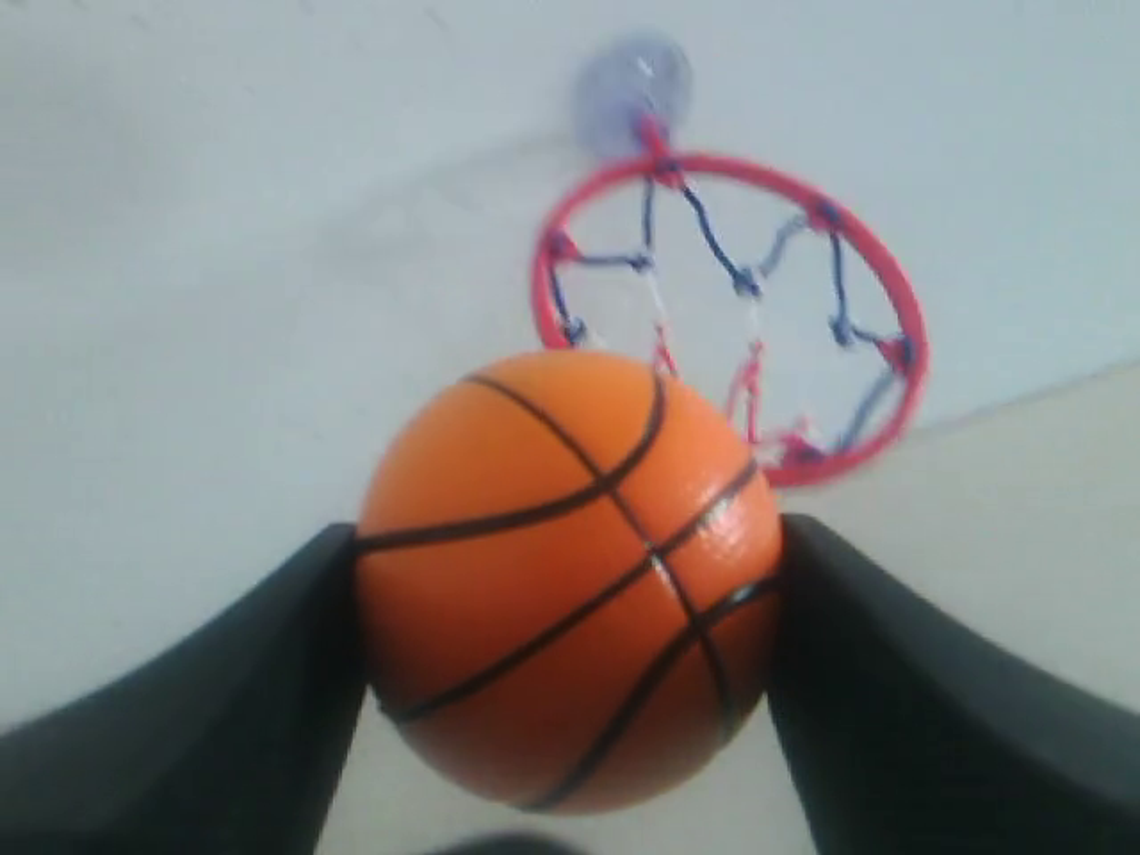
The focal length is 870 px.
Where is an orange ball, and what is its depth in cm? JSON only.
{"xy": [572, 521], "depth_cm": 9.8}
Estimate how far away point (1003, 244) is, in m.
0.385
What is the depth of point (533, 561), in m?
0.097
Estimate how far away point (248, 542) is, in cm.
35.2
